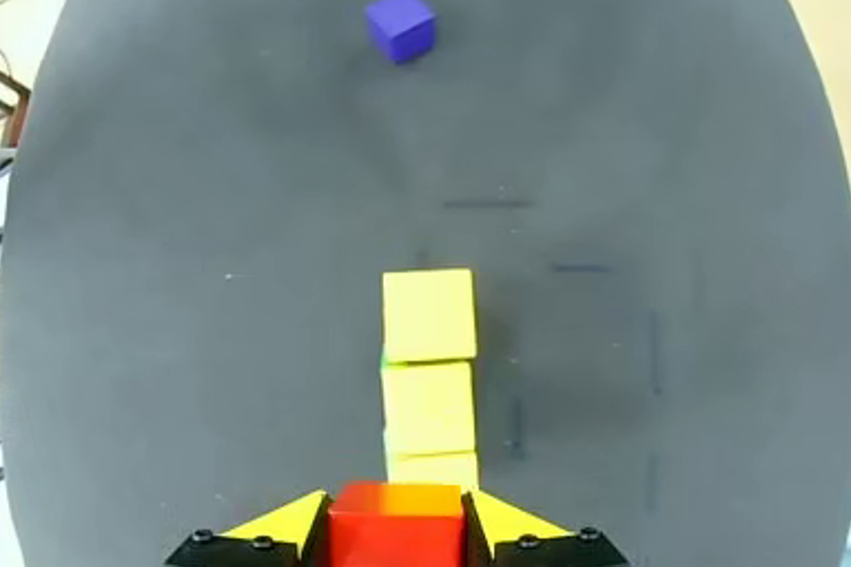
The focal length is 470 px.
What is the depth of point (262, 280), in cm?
25.1
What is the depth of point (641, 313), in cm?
24.2
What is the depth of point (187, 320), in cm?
25.2
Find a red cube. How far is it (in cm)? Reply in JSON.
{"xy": [395, 563], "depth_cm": 9.2}
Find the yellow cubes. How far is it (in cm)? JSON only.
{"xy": [433, 355], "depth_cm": 15.6}
